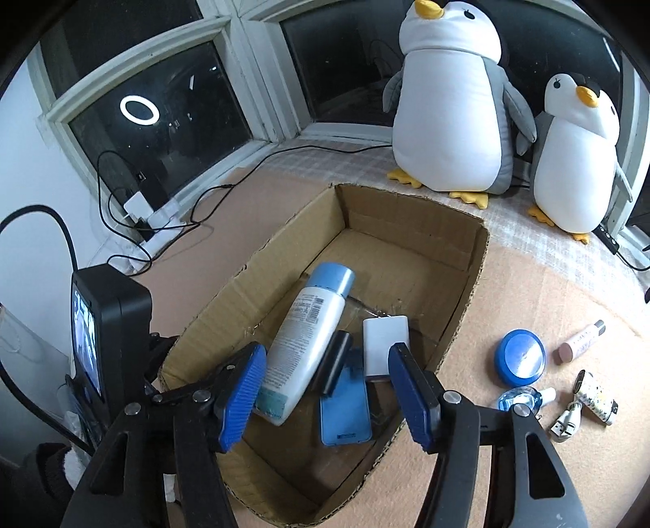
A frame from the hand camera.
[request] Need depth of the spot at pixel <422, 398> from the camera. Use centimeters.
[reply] ~7.3 cm.
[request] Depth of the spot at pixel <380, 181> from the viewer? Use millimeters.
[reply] ~349 mm.
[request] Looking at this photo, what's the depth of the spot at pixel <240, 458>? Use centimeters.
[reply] ~14.7 cm.
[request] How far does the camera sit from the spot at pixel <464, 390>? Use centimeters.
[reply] ~16.3 cm.
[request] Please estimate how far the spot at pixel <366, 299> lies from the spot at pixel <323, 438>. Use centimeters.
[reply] ~12.6 cm.
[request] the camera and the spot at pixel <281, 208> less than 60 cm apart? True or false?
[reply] True.
